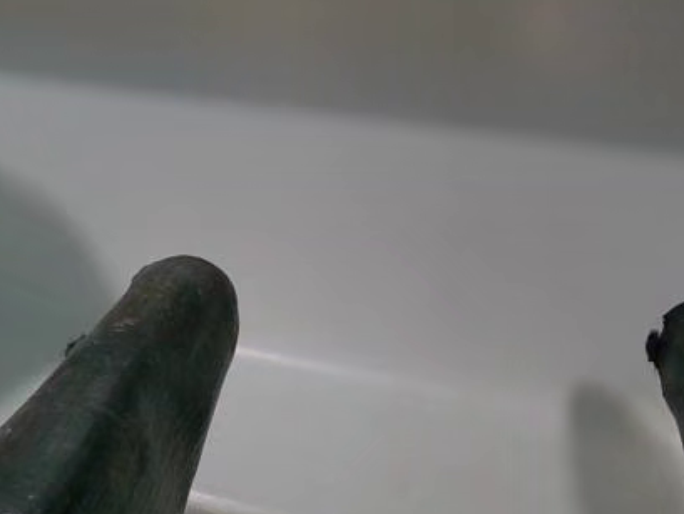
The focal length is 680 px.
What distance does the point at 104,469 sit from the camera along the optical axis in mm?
62

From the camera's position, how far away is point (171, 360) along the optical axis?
0.077 metres

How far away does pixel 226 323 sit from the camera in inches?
3.82

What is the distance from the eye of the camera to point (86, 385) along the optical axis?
6.7cm

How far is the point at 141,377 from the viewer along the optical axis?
0.231 ft

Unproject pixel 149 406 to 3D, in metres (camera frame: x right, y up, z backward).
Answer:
(-0.020, -0.016, -0.070)

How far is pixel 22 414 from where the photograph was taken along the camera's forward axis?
66mm

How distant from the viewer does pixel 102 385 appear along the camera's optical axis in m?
0.067

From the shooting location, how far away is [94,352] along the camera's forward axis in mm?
73

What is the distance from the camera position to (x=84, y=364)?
71mm
